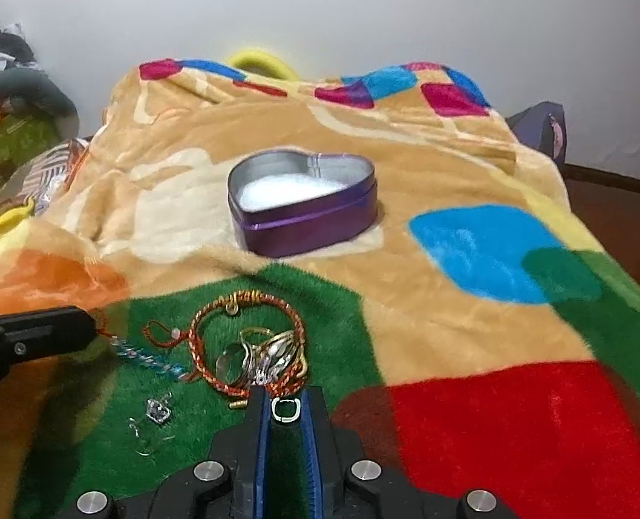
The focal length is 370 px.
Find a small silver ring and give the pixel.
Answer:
[286,410]

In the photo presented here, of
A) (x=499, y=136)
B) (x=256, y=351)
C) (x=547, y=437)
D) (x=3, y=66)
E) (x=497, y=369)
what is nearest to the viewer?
(x=547, y=437)

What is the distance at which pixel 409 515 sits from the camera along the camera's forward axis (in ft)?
0.193

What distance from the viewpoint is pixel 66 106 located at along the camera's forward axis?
1358 mm

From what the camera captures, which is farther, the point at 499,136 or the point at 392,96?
the point at 392,96

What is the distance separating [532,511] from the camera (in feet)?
0.289

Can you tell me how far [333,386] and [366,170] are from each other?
152 mm

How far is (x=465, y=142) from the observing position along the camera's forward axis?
1.440ft

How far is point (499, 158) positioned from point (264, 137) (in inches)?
11.70

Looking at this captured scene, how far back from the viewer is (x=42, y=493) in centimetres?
9.1

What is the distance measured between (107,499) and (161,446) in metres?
0.069

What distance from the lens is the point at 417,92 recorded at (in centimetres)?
64.0

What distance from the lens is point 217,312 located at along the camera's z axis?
179 mm

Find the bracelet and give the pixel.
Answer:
(248, 330)

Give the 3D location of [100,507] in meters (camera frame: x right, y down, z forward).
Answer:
(-0.042, 0.048, 0.051)

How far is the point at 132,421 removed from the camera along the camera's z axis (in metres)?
0.126

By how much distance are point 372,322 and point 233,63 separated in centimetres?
142.2

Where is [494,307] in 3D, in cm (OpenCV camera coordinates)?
(8.5, 2.1, 16.6)

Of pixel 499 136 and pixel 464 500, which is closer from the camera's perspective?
pixel 464 500
